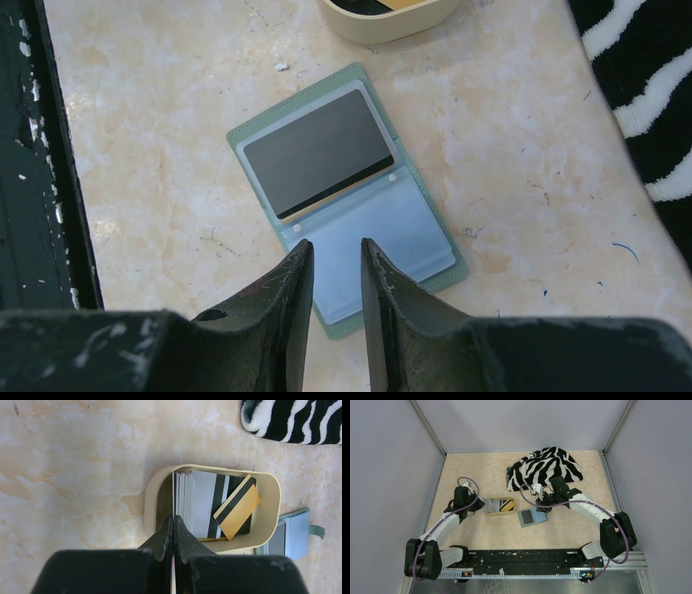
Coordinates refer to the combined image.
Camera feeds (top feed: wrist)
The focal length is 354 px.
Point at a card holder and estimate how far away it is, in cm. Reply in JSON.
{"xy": [347, 192], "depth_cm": 23.0}
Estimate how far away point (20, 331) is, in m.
0.032
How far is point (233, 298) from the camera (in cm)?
8.7
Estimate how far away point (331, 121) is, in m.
0.228
